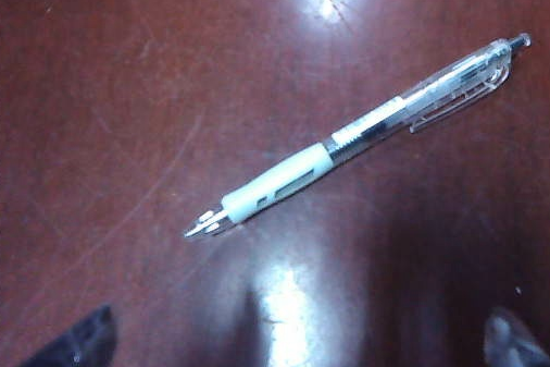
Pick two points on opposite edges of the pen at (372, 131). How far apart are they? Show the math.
True size ≈ 13.8 cm
Edge pixels: (184, 233), (512, 56)
Apparent size = √((512 - 184)² + (233 - 56)²) = 373 px
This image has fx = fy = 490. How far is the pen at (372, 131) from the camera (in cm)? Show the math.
Distance = focal length · true size / apparent size = 490 · 13.8 / 373 = 18.1 cm
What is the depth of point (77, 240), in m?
0.18
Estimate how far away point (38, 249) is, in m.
0.18
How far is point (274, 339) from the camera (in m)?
0.17
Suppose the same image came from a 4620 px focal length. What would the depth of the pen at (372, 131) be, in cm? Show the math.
Distance = focal length · true size / apparent size = 4620 · 13.8 / 373 = 170.9 cm
